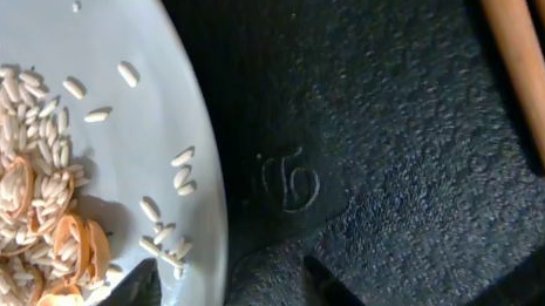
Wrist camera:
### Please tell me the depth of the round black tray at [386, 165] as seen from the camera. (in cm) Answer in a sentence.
Seen from the camera, the round black tray at [386, 165] lies at a depth of 8.9 cm.

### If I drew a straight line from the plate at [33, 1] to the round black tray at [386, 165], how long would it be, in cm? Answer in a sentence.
distance from the plate at [33, 1] to the round black tray at [386, 165] is roughly 9.3 cm

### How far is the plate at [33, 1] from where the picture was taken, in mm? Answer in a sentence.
The camera is separated from the plate at [33, 1] by 86 mm.

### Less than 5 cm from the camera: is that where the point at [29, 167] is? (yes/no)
no

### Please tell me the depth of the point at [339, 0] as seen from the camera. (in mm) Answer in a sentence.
The estimated depth of the point at [339, 0] from the camera is 82 mm.

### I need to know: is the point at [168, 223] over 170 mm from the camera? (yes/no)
no

